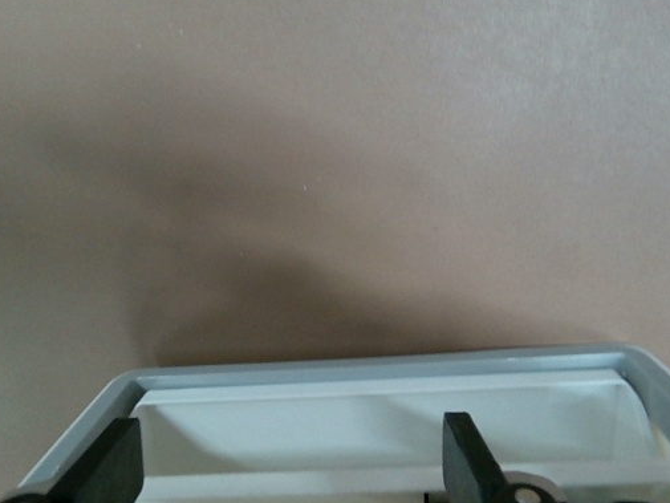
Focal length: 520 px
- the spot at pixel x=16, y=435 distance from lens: 32 centimetres.
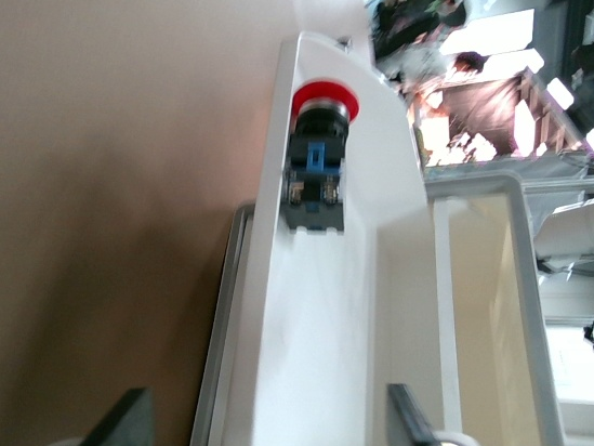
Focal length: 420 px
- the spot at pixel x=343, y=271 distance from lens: 35 centimetres.
